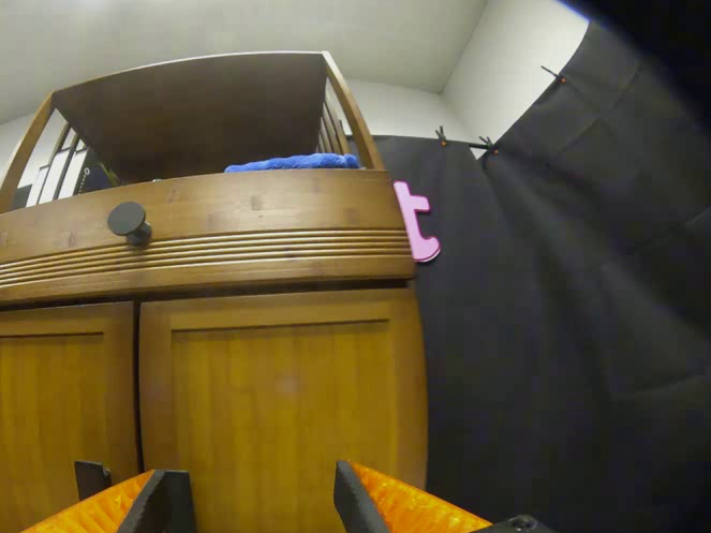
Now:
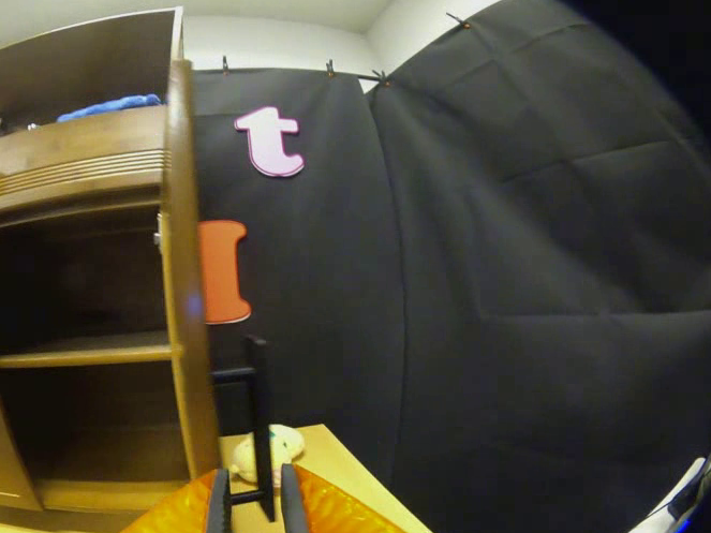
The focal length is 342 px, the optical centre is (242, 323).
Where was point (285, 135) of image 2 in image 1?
[419, 214]
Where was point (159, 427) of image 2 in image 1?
hidden
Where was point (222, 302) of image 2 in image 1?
hidden
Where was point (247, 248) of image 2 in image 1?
hidden
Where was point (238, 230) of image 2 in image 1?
hidden
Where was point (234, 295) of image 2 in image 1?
hidden
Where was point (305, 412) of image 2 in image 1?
hidden
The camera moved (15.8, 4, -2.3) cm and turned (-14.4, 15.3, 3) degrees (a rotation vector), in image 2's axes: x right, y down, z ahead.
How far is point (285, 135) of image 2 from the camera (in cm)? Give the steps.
Same point in image 1: (419, 214)
Lens distortion: too large to triangulate
Depth by eye ≈ 101.0 cm
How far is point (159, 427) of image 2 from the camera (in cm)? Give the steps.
Same point in image 1: hidden, so can't triangulate
Depth by eye ≈ 82.2 cm
